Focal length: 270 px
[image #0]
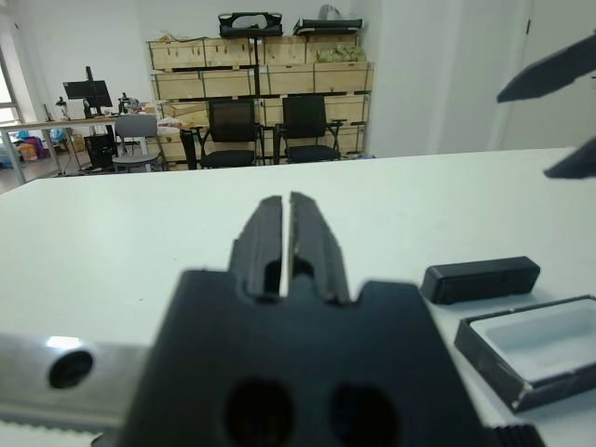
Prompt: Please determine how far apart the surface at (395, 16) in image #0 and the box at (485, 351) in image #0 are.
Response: About 2.91 meters apart.

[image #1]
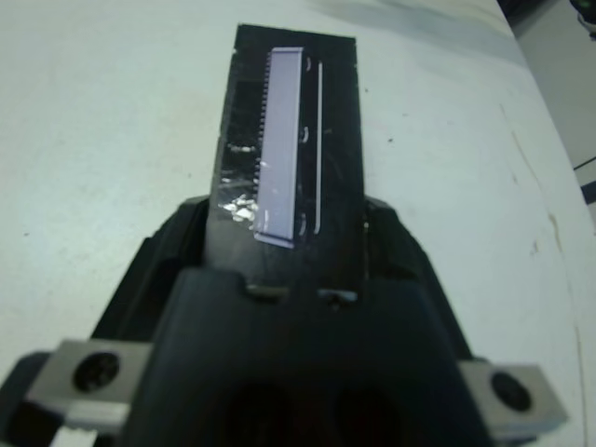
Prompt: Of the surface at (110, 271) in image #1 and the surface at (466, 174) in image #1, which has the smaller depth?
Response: I'd say the surface at (110, 271) in image #1.

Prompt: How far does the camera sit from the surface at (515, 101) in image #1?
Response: 0.23 meters from the camera.

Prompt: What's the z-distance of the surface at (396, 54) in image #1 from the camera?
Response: Approximately 0.22 meters.

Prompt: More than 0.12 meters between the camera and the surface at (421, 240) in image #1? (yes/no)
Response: yes

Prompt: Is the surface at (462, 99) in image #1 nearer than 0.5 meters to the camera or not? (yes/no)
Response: yes

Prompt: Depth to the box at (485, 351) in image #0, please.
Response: Roughly 0.16 meters.

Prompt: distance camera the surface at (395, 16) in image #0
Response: 2.28 meters or so.

